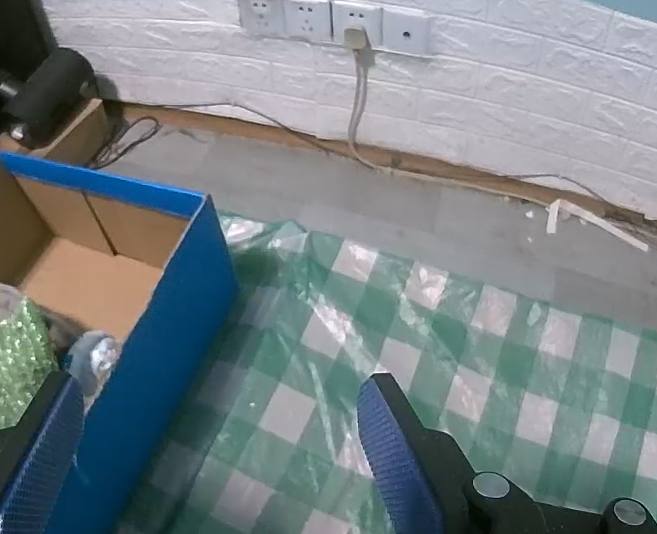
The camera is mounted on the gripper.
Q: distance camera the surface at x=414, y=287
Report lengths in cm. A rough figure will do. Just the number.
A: 40
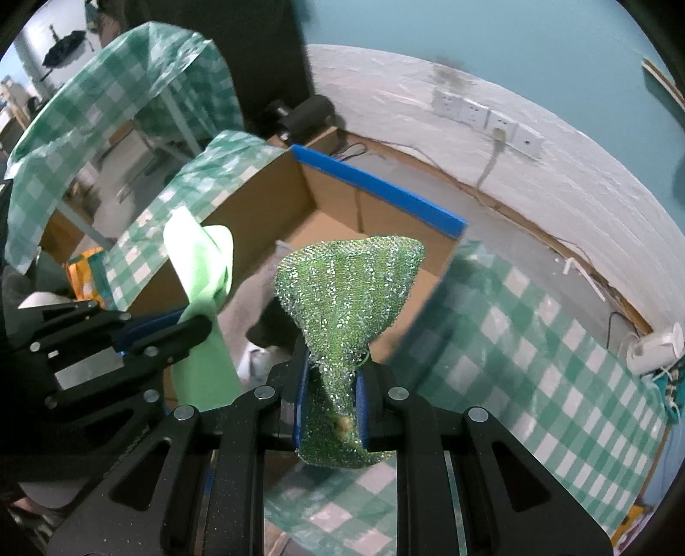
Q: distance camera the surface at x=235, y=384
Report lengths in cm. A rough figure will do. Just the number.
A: 15
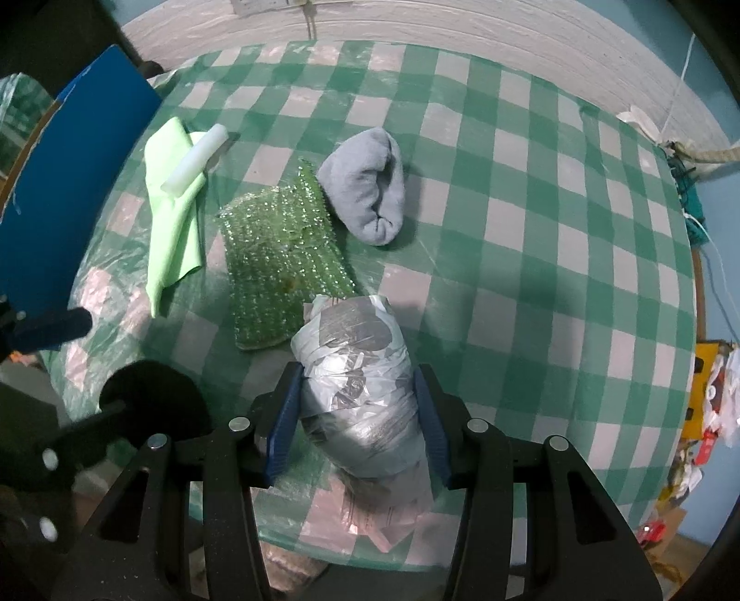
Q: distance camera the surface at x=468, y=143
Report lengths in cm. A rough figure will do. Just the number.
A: 18
